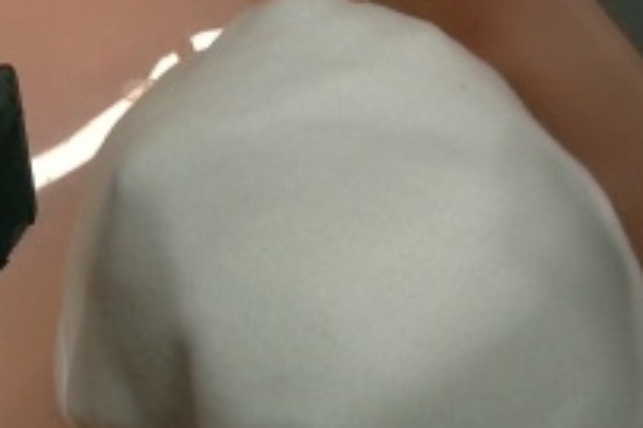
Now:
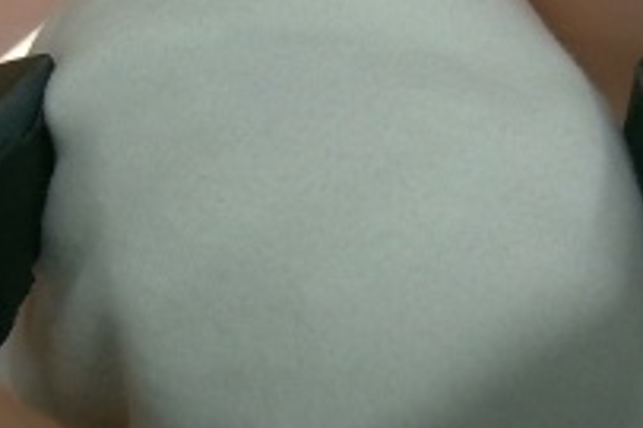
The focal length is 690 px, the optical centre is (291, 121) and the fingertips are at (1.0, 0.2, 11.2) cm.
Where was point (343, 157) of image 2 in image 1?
[364, 215]
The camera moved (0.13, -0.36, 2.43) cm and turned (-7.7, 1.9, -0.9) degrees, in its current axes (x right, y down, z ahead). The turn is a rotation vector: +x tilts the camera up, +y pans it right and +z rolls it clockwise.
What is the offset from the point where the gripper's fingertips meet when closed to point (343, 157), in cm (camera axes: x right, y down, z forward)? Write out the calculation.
In image 1: (364, 215)
Lens distortion: small
With the camera's turn undone = (364, 215) rotated by (7.7, -1.9, 0.9) degrees = (340, 122)
Shift in y = 122 - 157 = -35 px
Pixels from centre = 122 - 121 = 1 px
Depth = (focal length × move down - pixels from centre × move ahead) / shift = (690 × (-0.36) - 1 × 2.43) / (-35) = (-248.4 - 2.43) / (-35) = -250.83 / (-35) = 7.2 cm
Right of the camera = (x - centre x) × depth / focal length = (343 - 291) × 7.2 / 690 = 0.5 cm
Down from the camera = (y - centre y) × depth / focal length = (157 - 121) × 7.2 / 690 = 0.4 cm
From the fingertips = (right, down, depth) - fingertips = (0.5, 0.4, 7.2) - (1.0, 0.2, 11.2) = (-0.5, 0.2, -4.0) cm
Would the fingertips close on that exact spot? maybe
